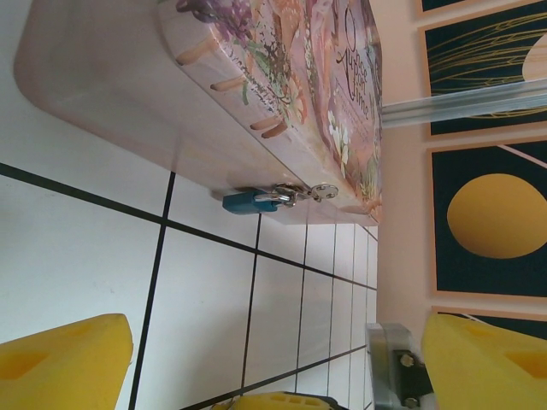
Estimate the left/right move needed to align the gripper with the small blue padlock @ column 257, row 201.
Answer:
10 millimetres left
Would a 200 millimetres advance of the TCP along its approach vector fall short of the small blue padlock @ column 257, row 201?
[1] Yes
[2] No
Answer:
2
